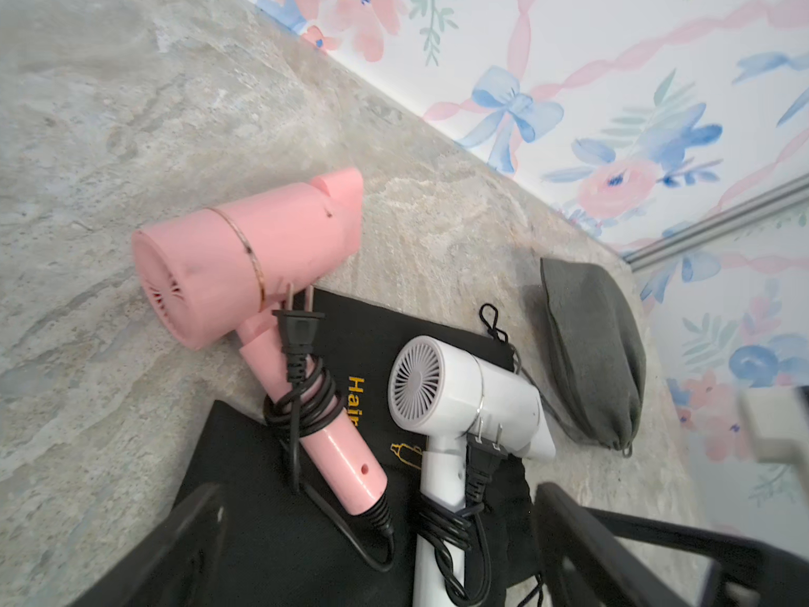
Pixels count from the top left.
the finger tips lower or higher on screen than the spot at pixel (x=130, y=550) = higher
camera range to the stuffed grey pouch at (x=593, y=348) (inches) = 16.4
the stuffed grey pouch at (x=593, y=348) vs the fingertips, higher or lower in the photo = higher
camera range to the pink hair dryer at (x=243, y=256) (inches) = 7.4
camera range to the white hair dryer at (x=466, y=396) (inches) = 9.8
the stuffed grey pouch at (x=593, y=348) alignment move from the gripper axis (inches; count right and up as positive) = (+9.9, -5.9)
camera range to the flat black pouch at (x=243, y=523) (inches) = 7.8
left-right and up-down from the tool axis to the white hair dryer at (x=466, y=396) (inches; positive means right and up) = (+2.4, -3.3)
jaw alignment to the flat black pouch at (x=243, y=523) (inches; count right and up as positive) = (-3.0, -4.2)
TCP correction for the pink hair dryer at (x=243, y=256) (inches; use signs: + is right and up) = (-2.9, +0.8)
